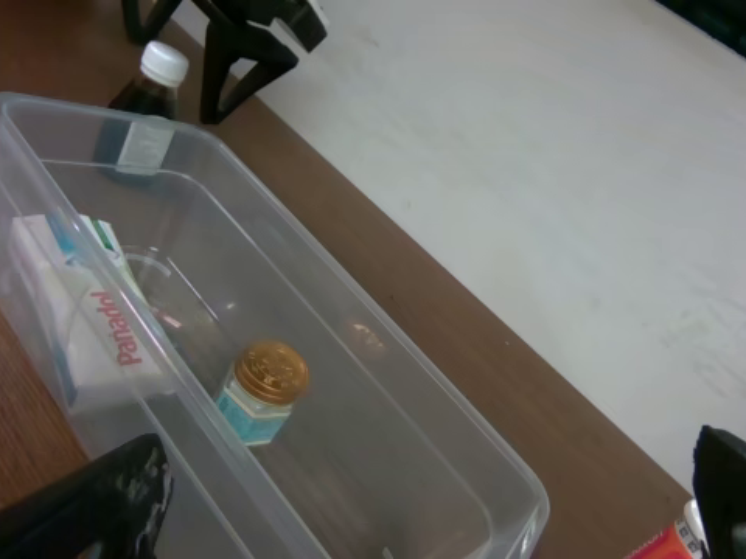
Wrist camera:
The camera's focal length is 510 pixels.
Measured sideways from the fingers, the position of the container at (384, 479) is 0.018 meters left.
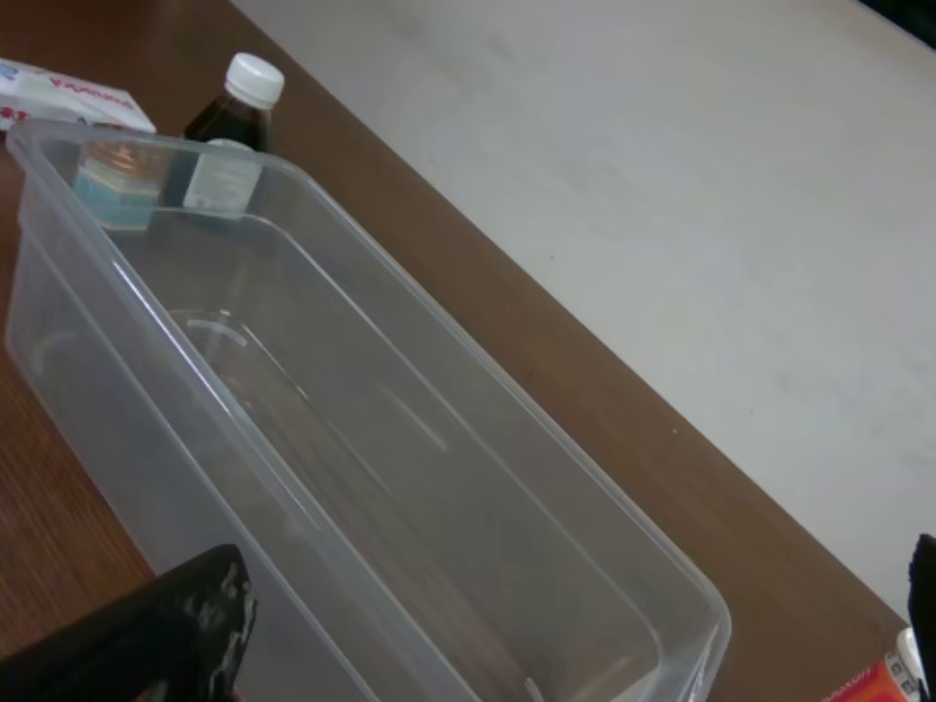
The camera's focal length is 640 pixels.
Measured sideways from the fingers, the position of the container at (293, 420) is 0.142 meters left.
